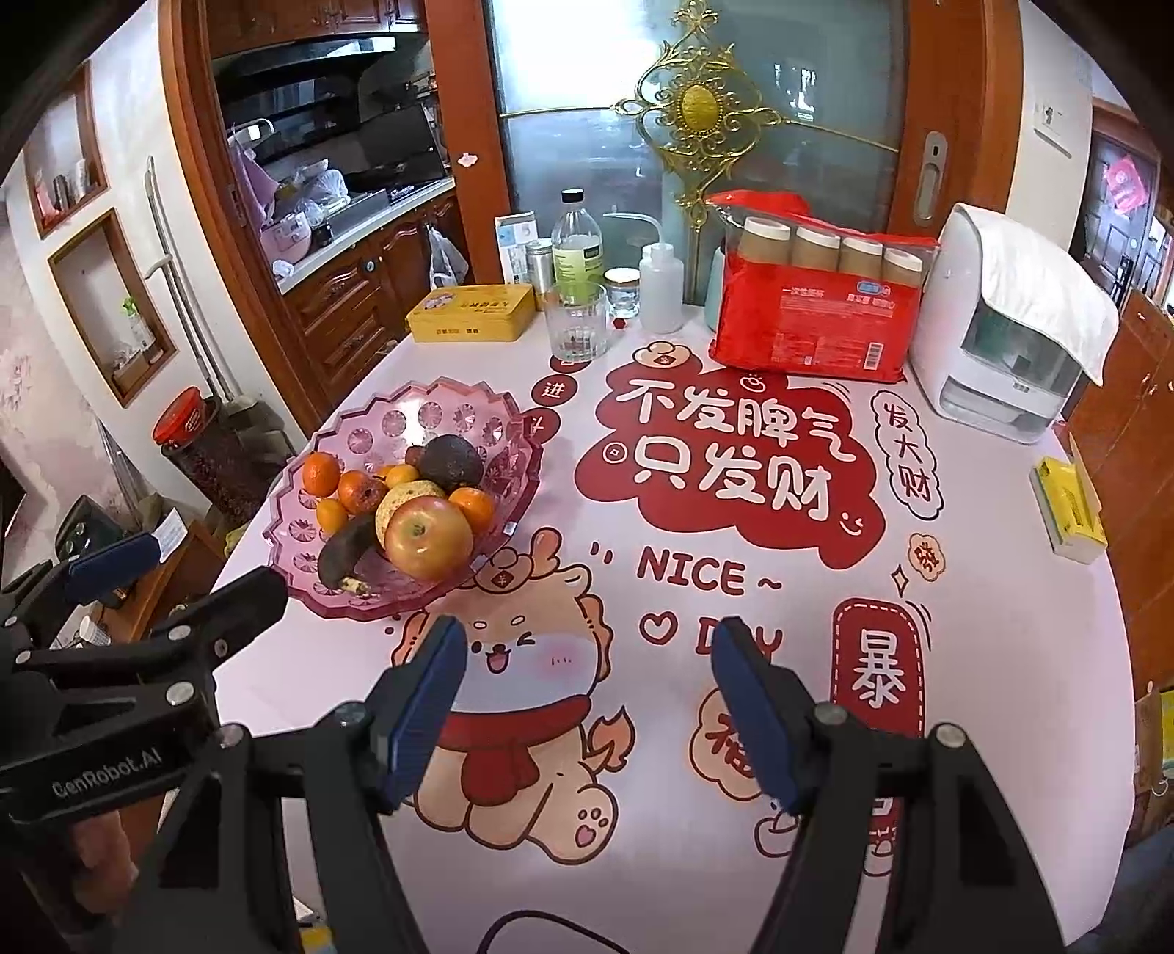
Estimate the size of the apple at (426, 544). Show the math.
Actual size ≈ 6.1 cm
Edge pixels: (409, 575), (450, 502)
Apparent size = √((450 - 409)² + (575 - 502)²) = 84 px
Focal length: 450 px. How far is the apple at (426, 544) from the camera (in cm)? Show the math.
Depth = focal length · actual size / apparent size = 450 · 6.1 / 84 = 32.7 cm
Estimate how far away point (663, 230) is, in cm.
60.6
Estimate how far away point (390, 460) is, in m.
0.454
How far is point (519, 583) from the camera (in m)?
0.376
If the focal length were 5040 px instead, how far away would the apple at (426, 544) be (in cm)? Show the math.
Depth = focal length · actual size / apparent size = 5040 · 6.1 / 84 = 366.0 cm
